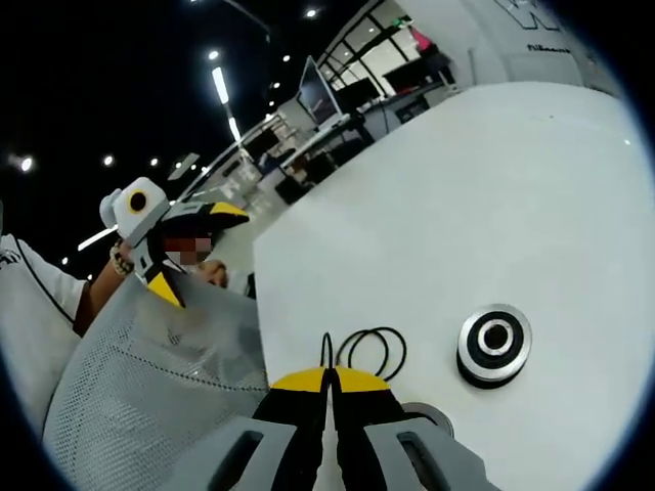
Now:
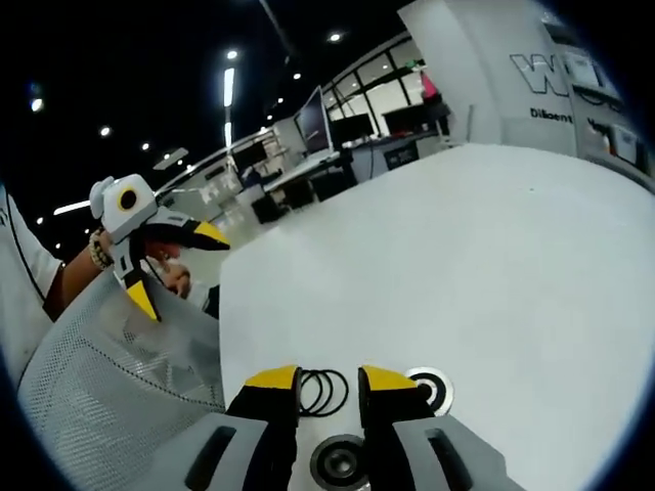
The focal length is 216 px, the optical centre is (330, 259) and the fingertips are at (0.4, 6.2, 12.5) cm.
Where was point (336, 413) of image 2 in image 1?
[396, 377]
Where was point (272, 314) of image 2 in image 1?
[311, 283]
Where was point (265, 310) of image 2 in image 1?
[303, 280]
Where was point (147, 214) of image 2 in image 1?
[161, 211]
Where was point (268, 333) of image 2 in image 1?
[310, 303]
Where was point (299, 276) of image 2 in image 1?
[332, 239]
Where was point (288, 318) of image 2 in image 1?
[328, 283]
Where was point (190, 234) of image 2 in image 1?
[207, 217]
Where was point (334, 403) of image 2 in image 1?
[392, 364]
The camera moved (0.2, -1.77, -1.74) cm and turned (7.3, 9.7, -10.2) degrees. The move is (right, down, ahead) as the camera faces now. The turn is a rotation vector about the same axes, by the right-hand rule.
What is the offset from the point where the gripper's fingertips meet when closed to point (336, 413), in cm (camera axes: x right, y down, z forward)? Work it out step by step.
Same point in image 1: (396, 377)
Lens distortion: too large to triangulate
Depth ≈ 13.1 cm
Right of the camera ≈ 0.4 cm
Down from the camera ≈ 11.5 cm
From the fingertips = (right, down, depth) - fingertips = (0.4, 11.5, 13.1) - (0.4, 6.2, 12.5) = (0.0, 5.3, 0.6) cm
Would the fingertips close on that exact spot? no
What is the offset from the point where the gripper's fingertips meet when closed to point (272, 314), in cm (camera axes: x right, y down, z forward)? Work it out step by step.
Same point in image 1: (311, 283)
Lens distortion: small
Without the rotation = (311, 283) rotated by (-7.3, -9.7, 10.2) degrees = (266, 305)
Shift in y = 305 - 314 = -9 px, too small to triangulate
Depth ≈ 26.0 cm
Right of the camera ≈ -7.3 cm
Down from the camera ≈ 6.9 cm
From the fingertips = (right, down, depth) - fingertips = (-7.3, 6.9, 26.0) - (0.4, 6.2, 12.5) = (-7.7, 0.7, 13.5) cm
Would the fingertips close on that exact spot? no
